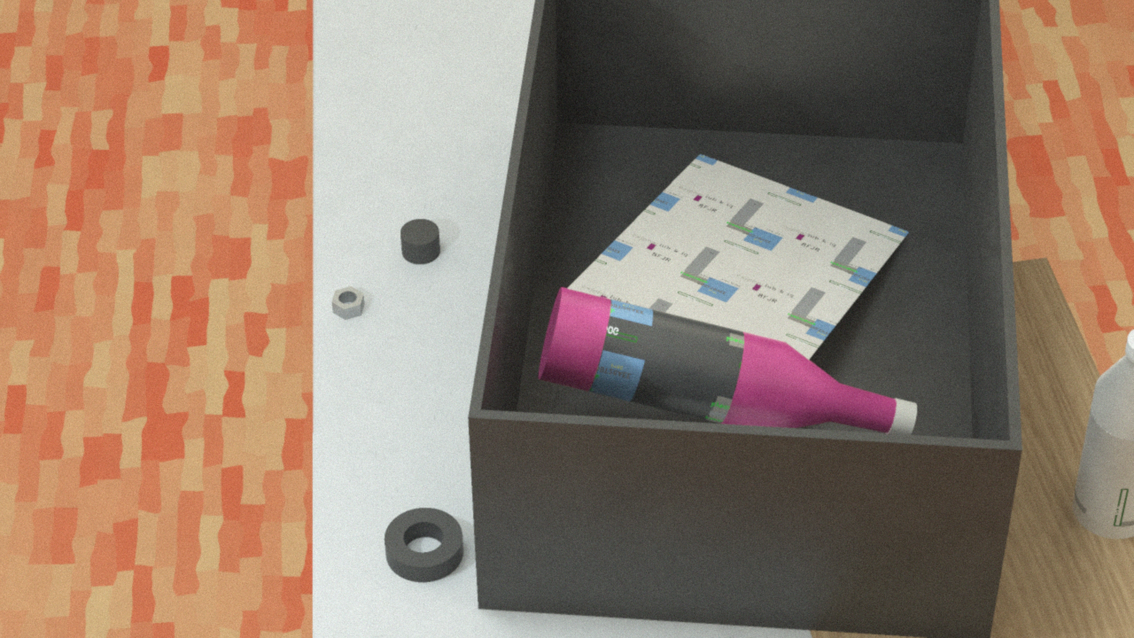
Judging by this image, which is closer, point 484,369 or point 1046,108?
point 484,369

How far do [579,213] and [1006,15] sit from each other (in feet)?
5.369

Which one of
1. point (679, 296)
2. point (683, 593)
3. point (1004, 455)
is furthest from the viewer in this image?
point (679, 296)

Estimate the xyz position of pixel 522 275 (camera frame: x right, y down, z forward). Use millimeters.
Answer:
(-38, -37, 2140)

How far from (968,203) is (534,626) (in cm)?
59.8

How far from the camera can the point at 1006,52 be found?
12.250 feet

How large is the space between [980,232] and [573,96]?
0.440 m

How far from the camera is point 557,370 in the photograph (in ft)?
6.594

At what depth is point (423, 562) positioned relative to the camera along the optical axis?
202.1 cm

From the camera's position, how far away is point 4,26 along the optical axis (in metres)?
3.801

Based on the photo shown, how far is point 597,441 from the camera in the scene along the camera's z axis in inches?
73.29

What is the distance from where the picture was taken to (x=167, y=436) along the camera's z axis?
3203mm

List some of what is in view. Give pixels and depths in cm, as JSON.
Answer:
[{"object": "cap", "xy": [420, 241], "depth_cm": 228.0}, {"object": "nut", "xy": [345, 298], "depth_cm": 225.6}]

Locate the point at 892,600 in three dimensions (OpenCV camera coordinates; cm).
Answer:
(25.0, 21.6, 195.7)

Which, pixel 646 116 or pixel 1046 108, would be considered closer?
pixel 646 116

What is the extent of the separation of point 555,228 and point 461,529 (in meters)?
0.380

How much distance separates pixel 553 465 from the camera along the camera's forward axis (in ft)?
6.181

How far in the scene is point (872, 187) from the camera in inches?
92.79
